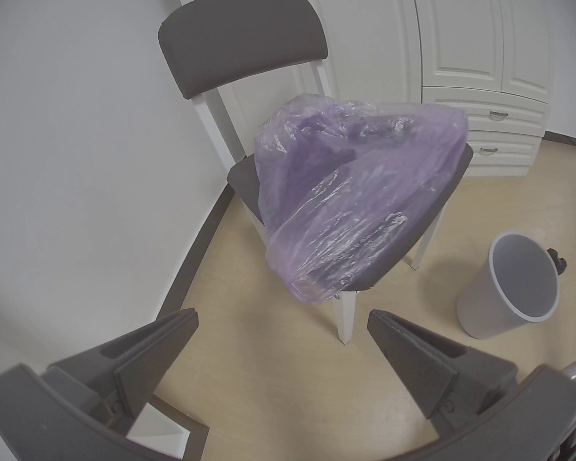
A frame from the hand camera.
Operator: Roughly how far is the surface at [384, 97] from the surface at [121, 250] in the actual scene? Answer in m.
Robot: 1.071 m
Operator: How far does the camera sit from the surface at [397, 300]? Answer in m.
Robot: 0.520 m
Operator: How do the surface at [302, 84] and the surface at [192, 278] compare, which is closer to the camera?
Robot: the surface at [302, 84]
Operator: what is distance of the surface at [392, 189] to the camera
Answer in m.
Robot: 0.163 m
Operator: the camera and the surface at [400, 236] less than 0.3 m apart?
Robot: yes
